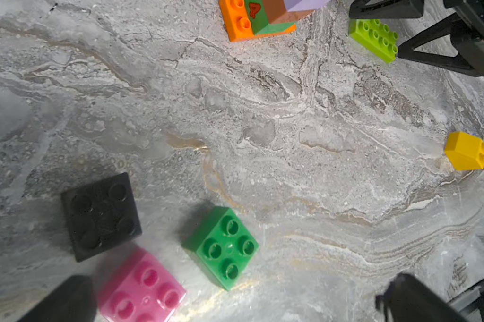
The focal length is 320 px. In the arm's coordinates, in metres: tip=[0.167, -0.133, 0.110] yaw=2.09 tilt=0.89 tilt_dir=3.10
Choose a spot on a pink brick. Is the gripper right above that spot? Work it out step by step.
Pink brick: at (141, 297)
Going straight down, the gripper lands at: (150, 253)
Gap right in the image ≈ -0.004 m
Gap up in the image ≈ -0.019 m
Image right, in the arm's axes = (cos(yaw), sin(yaw)) = (cos(2.09), sin(2.09)) = (-0.496, 0.868)
Image up, in the arm's axes = (-sin(yaw), cos(yaw)) = (-0.868, -0.496)
Move = gap right * image right + gap up * image up = -0.004 * (-0.496, 0.868) + (-0.019) * (-0.868, -0.496) = (0.018, 0.006) m
Target = tip + move = (0.167, -0.133) + (0.018, 0.006) = (0.185, -0.127) m
Length of the move = sqrt(0.018^2 + 0.006^2) = 0.019 m
Lined up (within 0.02 m)? 0.019 < 0.02, so yes
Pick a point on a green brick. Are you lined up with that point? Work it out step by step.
Green brick: at (222, 243)
Going straight down, the gripper lands at: (150, 253)
Gap right in the image ≈ 0.041 m
Gap up in the image ≈ 0.002 m
Image right, in the arm's axes = (cos(yaw), sin(yaw)) = (cos(2.09), sin(2.09)) = (-0.496, 0.868)
Image up, in the arm's axes = (-sin(yaw), cos(yaw)) = (-0.868, -0.496)
Move = gap right * image right + gap up * image up = 0.041 * (-0.496, 0.868) + 0.002 * (-0.868, -0.496) = (-0.022, 0.035) m
Target = tip + move = (0.167, -0.133) + (-0.022, 0.035) = (0.145, -0.098) m
Length of the move = sqrt((-0.022)^2 + 0.035^2) = 0.041 m
Lined up (within 0.02 m)? 0.041 >= 0.02, so no
